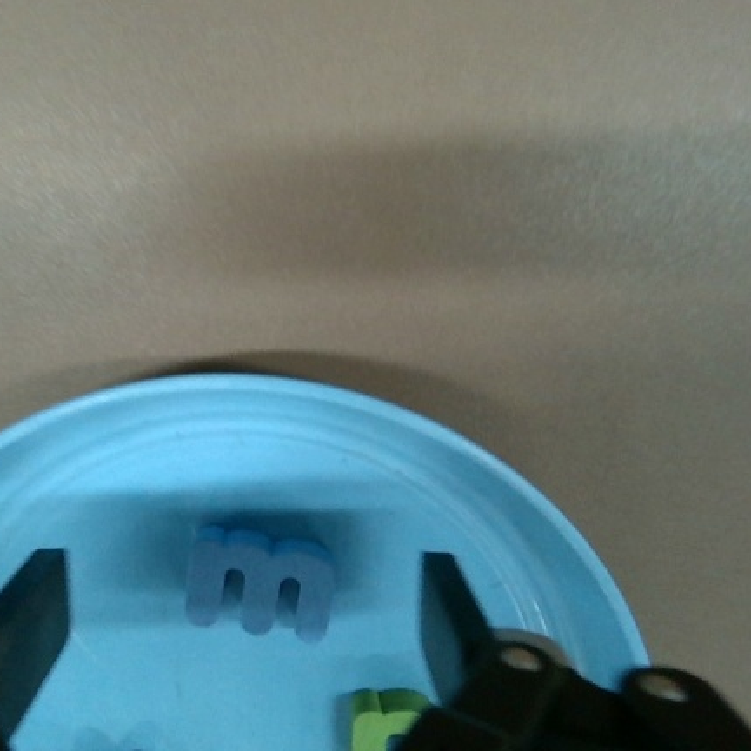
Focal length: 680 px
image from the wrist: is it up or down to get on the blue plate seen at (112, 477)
up
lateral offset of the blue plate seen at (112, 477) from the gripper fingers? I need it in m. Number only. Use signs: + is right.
-0.033
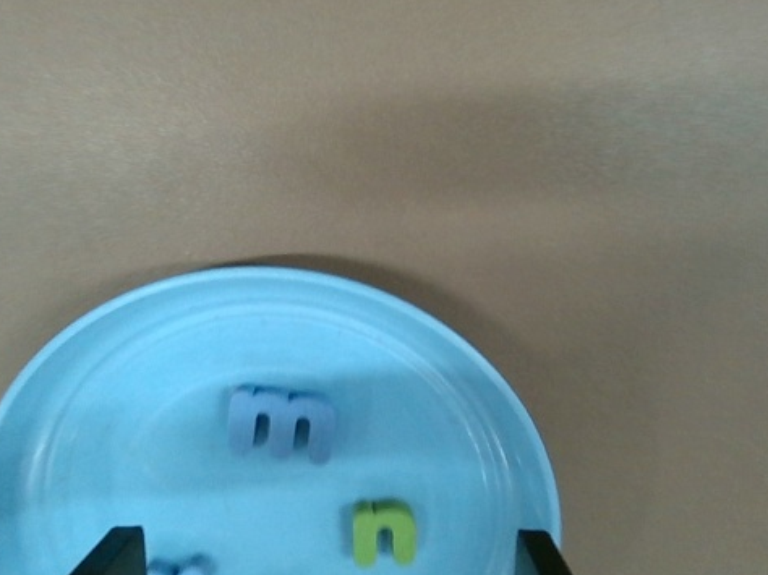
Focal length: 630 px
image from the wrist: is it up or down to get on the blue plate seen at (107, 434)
up
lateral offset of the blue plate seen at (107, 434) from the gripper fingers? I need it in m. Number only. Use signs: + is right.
-0.083
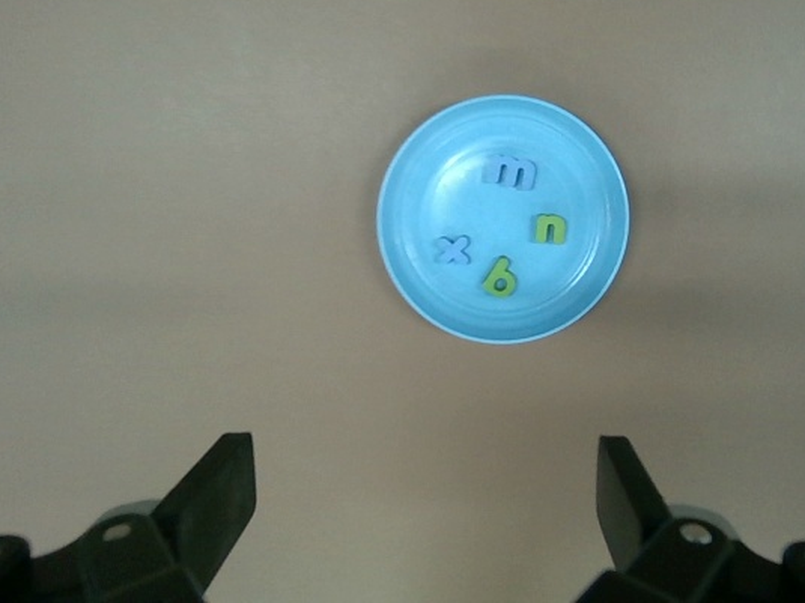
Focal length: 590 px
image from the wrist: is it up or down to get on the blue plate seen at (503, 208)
up
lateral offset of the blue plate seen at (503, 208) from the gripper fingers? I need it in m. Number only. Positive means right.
0.044
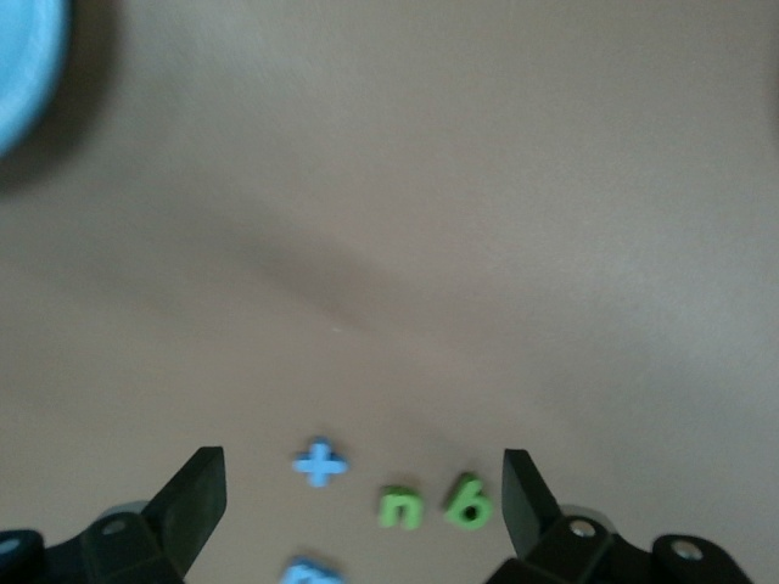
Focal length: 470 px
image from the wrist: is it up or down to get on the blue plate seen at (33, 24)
up
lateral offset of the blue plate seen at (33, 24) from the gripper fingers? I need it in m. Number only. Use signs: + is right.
-0.161
